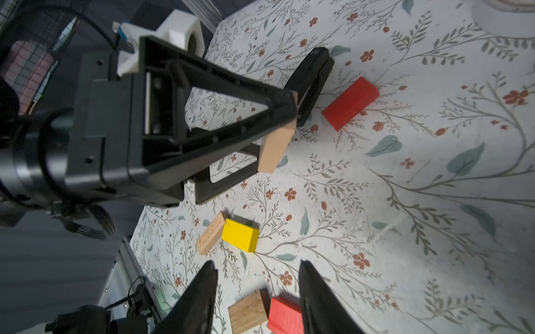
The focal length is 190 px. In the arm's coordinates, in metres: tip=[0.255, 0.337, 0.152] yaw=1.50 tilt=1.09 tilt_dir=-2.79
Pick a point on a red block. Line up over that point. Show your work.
Red block: pixel (285, 316)
Where the gripper would land: (343, 269)
Offset right in the picture ≈ -0.064 m
Offset up in the picture ≈ -0.043 m
Picture right, in the arm's axes = (cos(yaw), sin(yaw)) = (cos(1.50), sin(1.50)) = (0.071, 0.997)
Picture up, in the arm's axes = (-sin(yaw), cos(yaw)) = (-0.997, 0.071)
Move = offset right × picture right + offset up × picture up = -0.064 × (0.071, 0.997) + (-0.043) × (-0.997, 0.071) = (0.038, -0.067) m
Goal = tip + move = (0.255, 0.337) + (0.038, -0.067) = (0.293, 0.270) m
Length of the move = √(0.038² + (-0.067)²) = 0.077 m
Lined up already (within 0.02 m)? 0.077 ≥ 0.02, so no
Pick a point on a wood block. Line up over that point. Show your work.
Wood block: pixel (248, 310)
Where the gripper would land: (343, 269)
Offset right in the picture ≈ -0.113 m
Offset up in the picture ≈ -0.042 m
Picture right, in the arm's axes = (cos(yaw), sin(yaw)) = (cos(1.50), sin(1.50)) = (0.071, 0.997)
Picture up, in the arm's axes = (-sin(yaw), cos(yaw)) = (-0.997, 0.071)
Move = offset right × picture right + offset up × picture up = -0.113 × (0.071, 0.997) + (-0.042) × (-0.997, 0.071) = (0.034, -0.116) m
Goal = tip + move = (0.255, 0.337) + (0.034, -0.116) = (0.289, 0.221) m
Length of the move = √(0.034² + (-0.116)²) = 0.121 m
Lined up already (within 0.02 m)? 0.121 ≥ 0.02, so no
